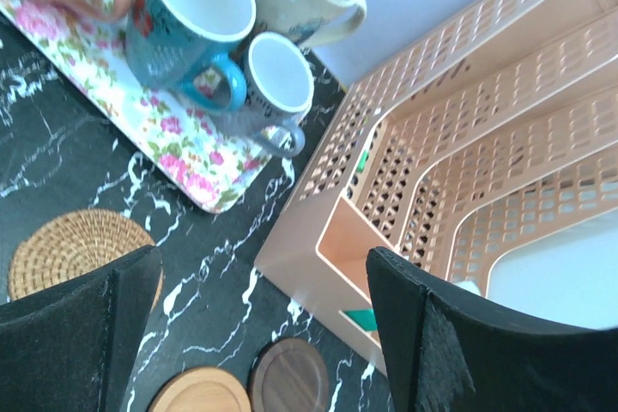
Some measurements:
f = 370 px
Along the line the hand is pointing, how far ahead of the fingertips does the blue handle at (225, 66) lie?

Approximately 6.8 inches.

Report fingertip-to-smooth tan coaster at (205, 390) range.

7.6 inches from the fingertips.

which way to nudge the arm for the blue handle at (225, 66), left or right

That's left.

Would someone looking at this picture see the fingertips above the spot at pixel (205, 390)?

Yes.

